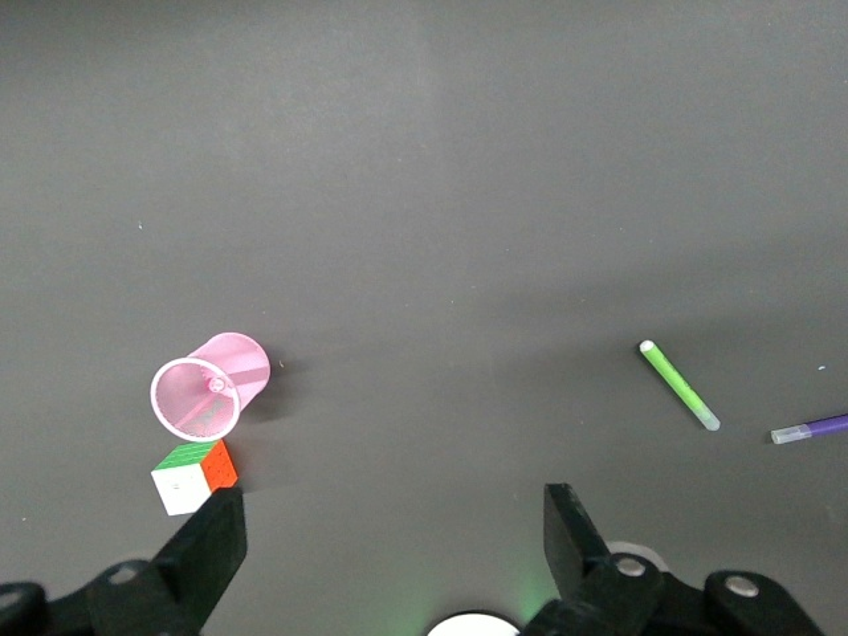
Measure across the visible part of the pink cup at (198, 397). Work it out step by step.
Physical size: about 12.5 cm
Endpoints: (159, 420), (267, 358)
Size in pixels = sqrt((267 - 159)^2 + (420 - 358)^2) = 125 px
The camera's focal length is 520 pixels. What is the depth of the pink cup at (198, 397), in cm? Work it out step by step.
Distance from the camera = focal length * physical size / size in pixels = 520 * 12.5 / 125 = 52.0 cm
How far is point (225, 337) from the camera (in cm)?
57.4
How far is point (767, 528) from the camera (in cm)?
60.8
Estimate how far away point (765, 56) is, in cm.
47.2
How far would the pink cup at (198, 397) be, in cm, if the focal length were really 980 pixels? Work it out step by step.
Distance from the camera = focal length * physical size / size in pixels = 980 * 12.5 / 125 = 98.0 cm
